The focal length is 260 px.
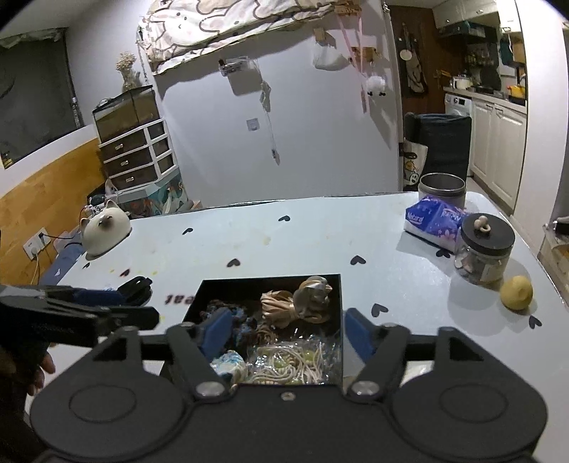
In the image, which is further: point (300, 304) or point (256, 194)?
point (256, 194)

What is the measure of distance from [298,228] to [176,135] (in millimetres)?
1054

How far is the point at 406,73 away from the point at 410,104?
15.55 inches

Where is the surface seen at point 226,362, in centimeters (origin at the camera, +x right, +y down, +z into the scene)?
(-7.2, 12.9, 27.4)

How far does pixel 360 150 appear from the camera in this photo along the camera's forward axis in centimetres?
114.3

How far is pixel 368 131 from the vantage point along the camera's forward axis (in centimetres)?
108.1

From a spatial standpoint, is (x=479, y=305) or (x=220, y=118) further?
(x=220, y=118)

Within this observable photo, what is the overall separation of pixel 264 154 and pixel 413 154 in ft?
2.41

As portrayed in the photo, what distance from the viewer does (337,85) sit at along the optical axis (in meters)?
0.98

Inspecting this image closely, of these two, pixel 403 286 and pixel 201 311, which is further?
pixel 403 286

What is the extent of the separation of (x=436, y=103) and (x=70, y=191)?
3565 millimetres

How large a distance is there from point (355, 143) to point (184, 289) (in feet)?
3.27

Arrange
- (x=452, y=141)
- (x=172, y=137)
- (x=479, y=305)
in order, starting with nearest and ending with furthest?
(x=479, y=305) < (x=452, y=141) < (x=172, y=137)

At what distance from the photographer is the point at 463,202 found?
0.48 m

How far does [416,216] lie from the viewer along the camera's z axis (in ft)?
1.47

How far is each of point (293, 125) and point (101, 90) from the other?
1.18m

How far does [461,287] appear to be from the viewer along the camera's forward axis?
0.35 metres

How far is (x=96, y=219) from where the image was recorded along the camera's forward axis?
62.3 centimetres

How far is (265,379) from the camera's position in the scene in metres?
0.25

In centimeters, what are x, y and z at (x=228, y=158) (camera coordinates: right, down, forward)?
(-31.4, -45.3, 126.8)

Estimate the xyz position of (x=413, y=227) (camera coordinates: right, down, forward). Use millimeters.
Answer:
(231, -37, 459)

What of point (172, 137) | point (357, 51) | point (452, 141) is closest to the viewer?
point (357, 51)

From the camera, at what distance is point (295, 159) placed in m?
1.22
